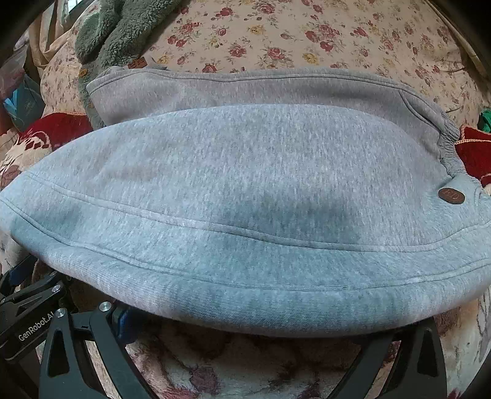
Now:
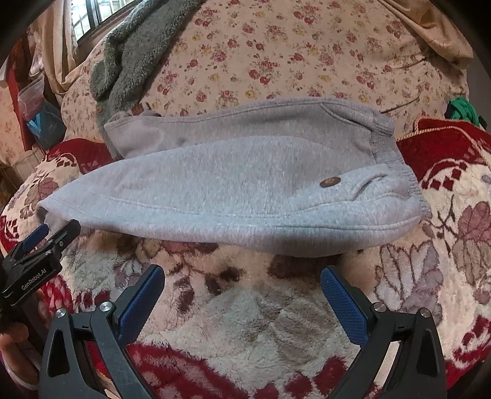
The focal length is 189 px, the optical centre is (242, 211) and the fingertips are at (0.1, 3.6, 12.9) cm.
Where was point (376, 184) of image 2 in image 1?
[485, 204]
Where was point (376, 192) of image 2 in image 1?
[489, 216]
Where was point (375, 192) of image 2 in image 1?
[489, 215]
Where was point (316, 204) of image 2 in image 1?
[458, 229]
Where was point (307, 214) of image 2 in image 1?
[460, 245]
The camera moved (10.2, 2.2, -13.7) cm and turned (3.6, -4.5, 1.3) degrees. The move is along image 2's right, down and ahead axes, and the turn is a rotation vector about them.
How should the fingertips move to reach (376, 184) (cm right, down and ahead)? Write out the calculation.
In image 1: (485, 204)
Lens distortion: too large to triangulate
Estimated depth ≈ 17.6 cm
Right of the camera ≈ 15.4 cm
Down from the camera ≈ -3.0 cm
From the fingertips = (right, down, depth) - fingertips = (15.4, -3.0, 17.6) - (0.1, 3.6, 12.9) = (15.3, -6.6, 4.7) cm
Would closing now pinch that exact spot? no
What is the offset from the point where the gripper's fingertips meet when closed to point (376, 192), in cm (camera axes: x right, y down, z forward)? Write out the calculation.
In image 1: (489, 216)
Lens distortion: too large to triangulate
Estimated depth ≈ 17.1 cm
Right of the camera ≈ 15.0 cm
Down from the camera ≈ -2.0 cm
From the fingertips = (right, down, depth) - fingertips = (15.0, -2.0, 17.1) - (0.1, 3.6, 12.9) = (14.9, -5.6, 4.2) cm
Would closing now pinch that exact spot? no
